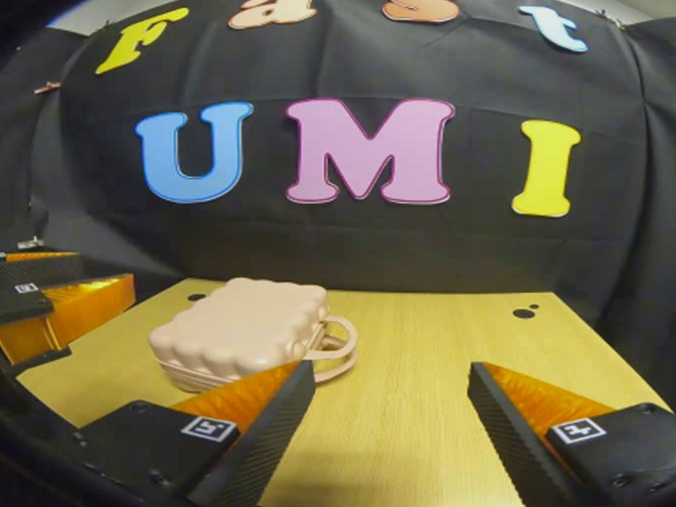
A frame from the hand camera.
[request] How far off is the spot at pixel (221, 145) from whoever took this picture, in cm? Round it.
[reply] ~70 centimeters.
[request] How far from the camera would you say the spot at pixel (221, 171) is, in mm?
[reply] ~720 millimeters.
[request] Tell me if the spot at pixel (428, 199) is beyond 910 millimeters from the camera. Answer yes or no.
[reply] No.
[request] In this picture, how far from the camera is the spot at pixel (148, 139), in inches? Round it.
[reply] ~27 inches.
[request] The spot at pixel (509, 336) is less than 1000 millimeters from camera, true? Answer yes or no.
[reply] Yes.
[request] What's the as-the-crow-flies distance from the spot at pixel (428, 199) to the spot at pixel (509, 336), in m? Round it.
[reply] ~0.40 meters.
